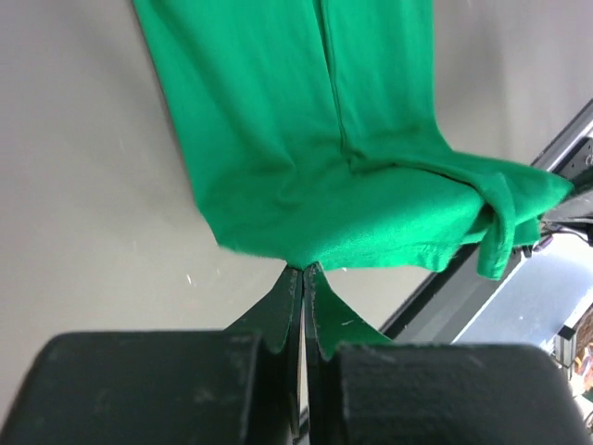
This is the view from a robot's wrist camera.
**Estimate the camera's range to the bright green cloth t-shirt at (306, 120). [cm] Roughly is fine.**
25

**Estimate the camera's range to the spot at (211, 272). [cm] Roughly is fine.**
26

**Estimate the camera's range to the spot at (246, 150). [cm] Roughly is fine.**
23

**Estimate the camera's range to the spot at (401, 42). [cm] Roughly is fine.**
27

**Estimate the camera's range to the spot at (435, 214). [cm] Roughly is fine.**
19

